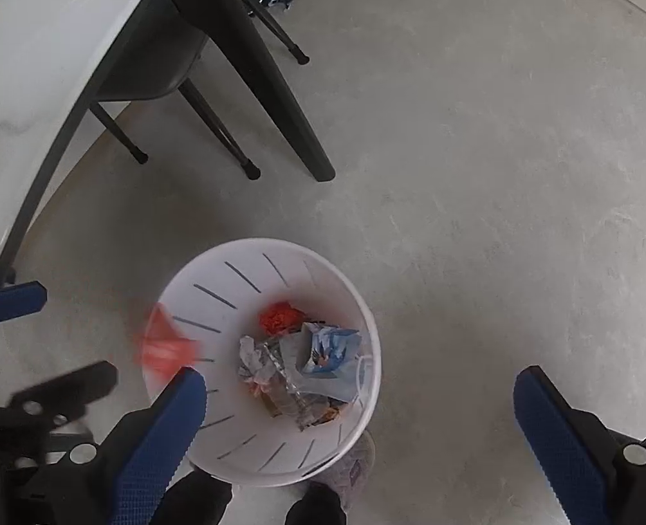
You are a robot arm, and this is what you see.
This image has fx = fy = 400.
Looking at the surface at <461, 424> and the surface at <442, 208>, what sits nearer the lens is the surface at <461, 424>.
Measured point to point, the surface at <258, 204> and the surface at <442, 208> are 46.5 cm apart.
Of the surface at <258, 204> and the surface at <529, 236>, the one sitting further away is the surface at <258, 204>.
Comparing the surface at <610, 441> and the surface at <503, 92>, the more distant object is the surface at <503, 92>.
